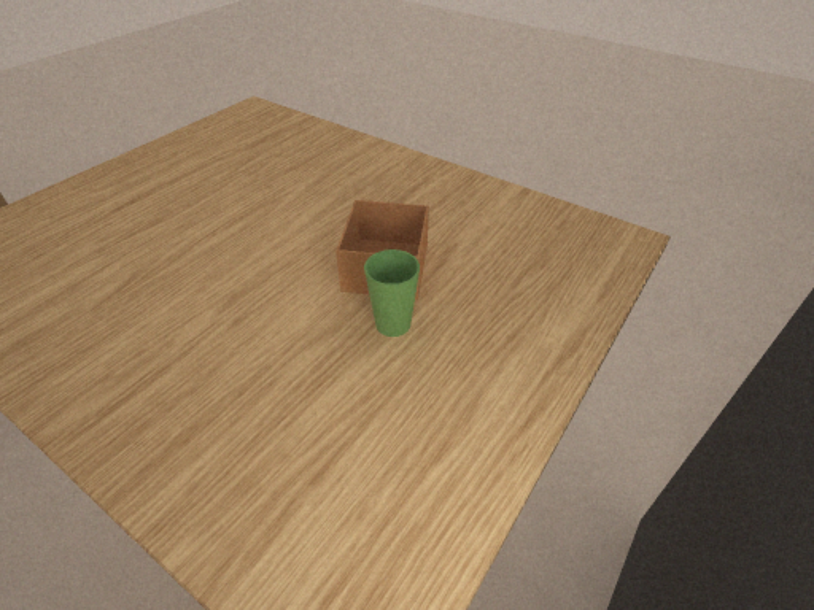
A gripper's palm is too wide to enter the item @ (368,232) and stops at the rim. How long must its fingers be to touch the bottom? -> 0.08 metres.
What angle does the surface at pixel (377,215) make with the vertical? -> 0°.
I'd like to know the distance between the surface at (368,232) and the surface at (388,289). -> 0.26 metres.
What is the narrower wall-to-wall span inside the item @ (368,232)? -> 0.12 metres.
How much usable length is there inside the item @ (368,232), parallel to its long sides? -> 0.13 metres.
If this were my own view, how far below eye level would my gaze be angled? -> 44°.
